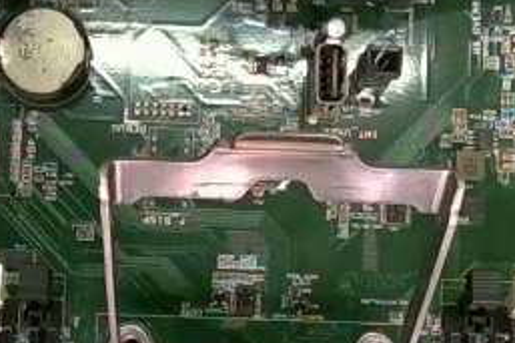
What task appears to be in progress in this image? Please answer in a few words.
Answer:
Handling or assembling a circuit board
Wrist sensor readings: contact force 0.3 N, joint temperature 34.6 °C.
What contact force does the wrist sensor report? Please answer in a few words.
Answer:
0.3 N
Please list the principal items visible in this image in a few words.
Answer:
Green circuit board, coin battery, metal bracket, USB port, small electronic components
the coin battery located at (41, 51) how wide
Report lengths in cm. No need to be exact.
Answer:
roughly 2 cm
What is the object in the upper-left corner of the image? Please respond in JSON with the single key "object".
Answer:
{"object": "coin cell battery"}
